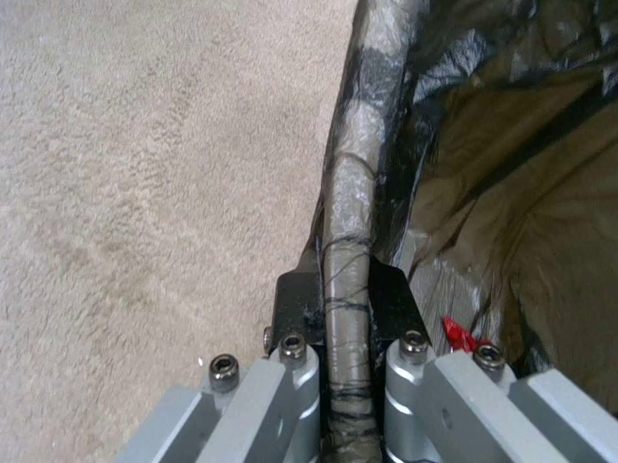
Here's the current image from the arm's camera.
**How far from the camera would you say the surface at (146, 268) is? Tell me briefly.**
31.0 cm or so.

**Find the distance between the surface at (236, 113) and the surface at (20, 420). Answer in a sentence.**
It's about 26.8 cm.

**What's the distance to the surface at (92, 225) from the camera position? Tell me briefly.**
Around 31.1 cm.

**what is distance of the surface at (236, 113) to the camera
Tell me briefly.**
Depth: 38.3 cm.

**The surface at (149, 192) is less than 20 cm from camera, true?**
No

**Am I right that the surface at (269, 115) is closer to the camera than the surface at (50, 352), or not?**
No

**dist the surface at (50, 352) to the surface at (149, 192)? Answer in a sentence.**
I get 12.4 cm.

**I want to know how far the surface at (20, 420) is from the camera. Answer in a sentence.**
Its depth is about 25.7 cm.

